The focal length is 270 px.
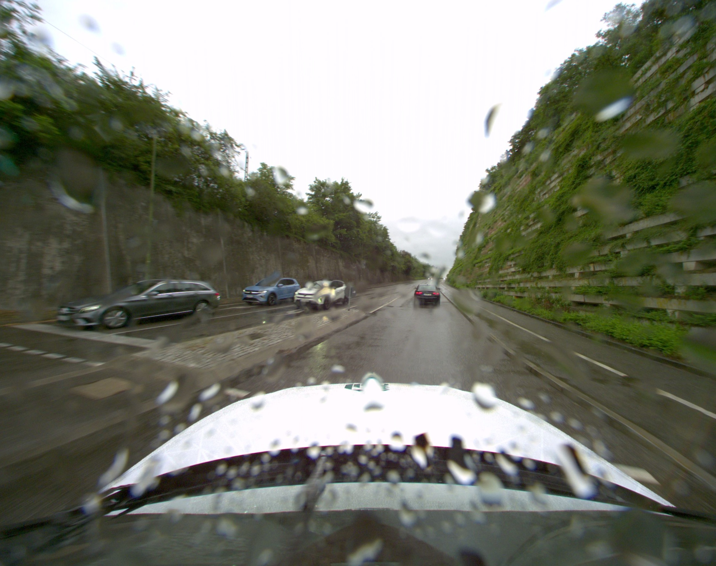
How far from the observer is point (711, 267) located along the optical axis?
5833 mm

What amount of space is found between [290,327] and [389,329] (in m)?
3.06

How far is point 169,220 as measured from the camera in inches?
549

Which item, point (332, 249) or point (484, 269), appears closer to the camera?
point (484, 269)

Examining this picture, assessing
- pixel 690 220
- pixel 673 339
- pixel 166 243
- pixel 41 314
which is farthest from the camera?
pixel 166 243

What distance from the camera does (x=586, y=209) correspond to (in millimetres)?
12511

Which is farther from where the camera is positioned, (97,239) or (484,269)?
(484,269)

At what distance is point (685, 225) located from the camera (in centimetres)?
660

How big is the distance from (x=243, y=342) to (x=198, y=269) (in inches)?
462

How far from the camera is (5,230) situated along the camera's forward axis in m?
9.59

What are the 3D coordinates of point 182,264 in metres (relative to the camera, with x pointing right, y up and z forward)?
(-9.58, 0.90, 14.23)

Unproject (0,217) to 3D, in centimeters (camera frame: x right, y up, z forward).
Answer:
(-1294, 225, 956)

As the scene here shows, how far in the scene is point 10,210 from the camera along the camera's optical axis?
973 cm

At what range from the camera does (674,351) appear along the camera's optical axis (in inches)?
213

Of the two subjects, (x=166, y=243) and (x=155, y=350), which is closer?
(x=155, y=350)

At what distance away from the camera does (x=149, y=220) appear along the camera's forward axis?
12.9 metres

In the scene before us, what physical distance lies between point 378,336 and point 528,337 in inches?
160

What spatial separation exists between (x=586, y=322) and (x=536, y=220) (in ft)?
42.8

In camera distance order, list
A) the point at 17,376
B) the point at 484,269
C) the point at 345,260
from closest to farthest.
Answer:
the point at 17,376 → the point at 484,269 → the point at 345,260

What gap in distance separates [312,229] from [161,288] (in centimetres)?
1938

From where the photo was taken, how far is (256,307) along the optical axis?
1380cm

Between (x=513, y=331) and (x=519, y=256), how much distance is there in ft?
43.6

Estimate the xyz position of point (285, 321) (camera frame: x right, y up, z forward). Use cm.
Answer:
(-255, -130, 882)
